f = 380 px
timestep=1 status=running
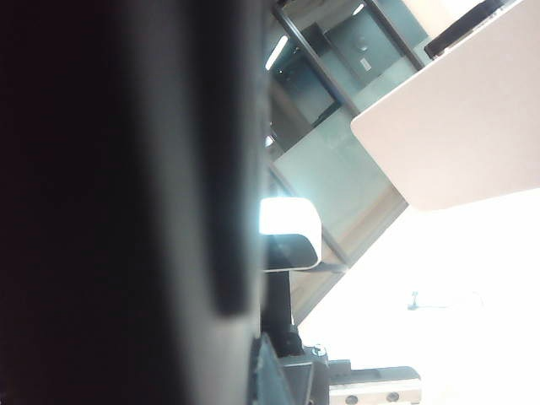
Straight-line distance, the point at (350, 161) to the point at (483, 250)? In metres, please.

2.69 meters

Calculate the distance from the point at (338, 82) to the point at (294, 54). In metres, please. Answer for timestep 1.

0.42 meters

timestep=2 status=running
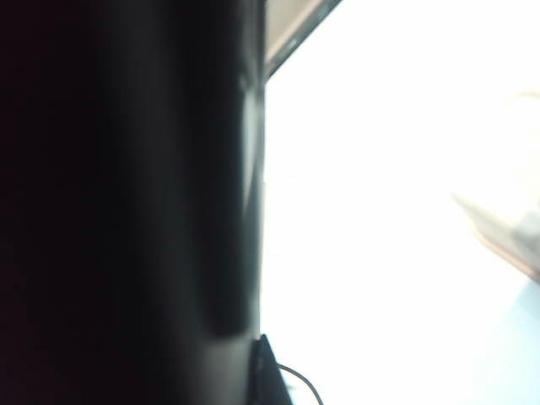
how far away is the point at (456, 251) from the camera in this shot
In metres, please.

0.26 meters

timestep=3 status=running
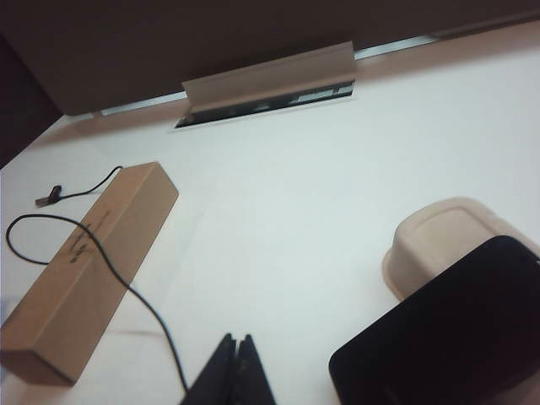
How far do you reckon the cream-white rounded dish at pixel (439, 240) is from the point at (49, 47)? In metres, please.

0.94 meters

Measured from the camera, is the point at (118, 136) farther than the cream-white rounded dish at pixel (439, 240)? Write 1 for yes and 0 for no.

1

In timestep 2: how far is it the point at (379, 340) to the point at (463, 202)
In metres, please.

0.12 meters

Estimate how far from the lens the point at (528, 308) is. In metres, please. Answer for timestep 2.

0.21 meters

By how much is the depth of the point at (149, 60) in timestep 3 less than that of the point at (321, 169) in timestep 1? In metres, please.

2.41 meters

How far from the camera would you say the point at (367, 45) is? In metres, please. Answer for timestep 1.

3.18 meters

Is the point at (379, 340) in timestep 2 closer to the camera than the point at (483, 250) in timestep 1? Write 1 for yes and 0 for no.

1

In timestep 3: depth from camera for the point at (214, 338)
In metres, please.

0.37 meters

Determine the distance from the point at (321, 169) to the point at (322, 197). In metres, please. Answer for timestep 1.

0.24 meters

